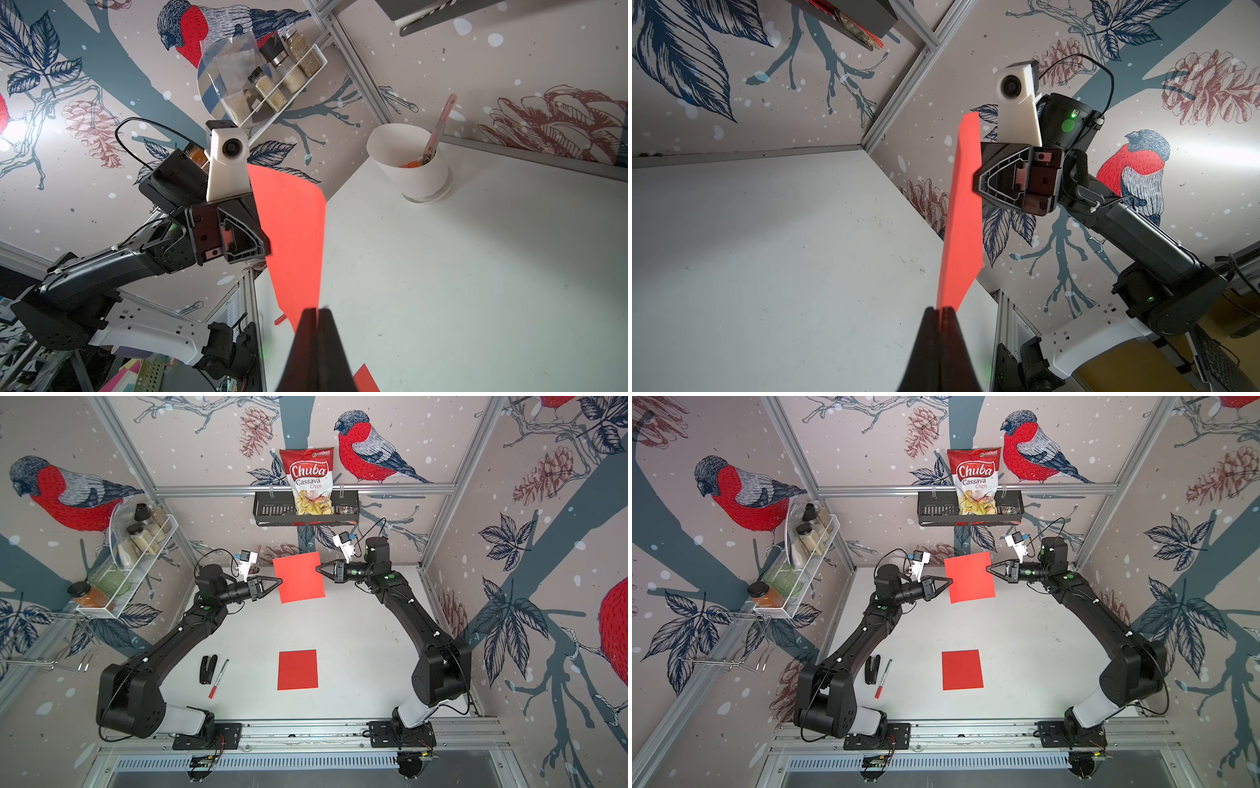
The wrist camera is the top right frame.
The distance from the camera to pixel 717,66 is 36.7cm.
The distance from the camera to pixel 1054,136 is 26.6cm.
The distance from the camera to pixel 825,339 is 34.6cm.
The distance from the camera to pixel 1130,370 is 75.7cm.
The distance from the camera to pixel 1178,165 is 59.5cm.
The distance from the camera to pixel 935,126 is 78.6cm.
